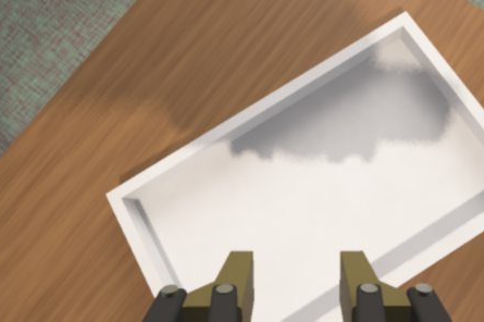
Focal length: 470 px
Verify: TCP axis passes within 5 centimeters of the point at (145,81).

no

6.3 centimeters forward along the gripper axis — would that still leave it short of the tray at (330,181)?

yes

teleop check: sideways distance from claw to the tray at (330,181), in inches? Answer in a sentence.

Centering the tool tip on the tray at (330,181) calls for a sideways translation of 0.8 inches right.

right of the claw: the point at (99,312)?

no

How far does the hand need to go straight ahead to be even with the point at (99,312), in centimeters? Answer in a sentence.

The along-axis distance from the fingertips to the point at (99,312) works out to 9.8 centimeters.

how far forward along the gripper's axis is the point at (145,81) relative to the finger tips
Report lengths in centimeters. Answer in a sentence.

The gripper's remaining advance to be level with the point at (145,81) is 15.9 centimeters.

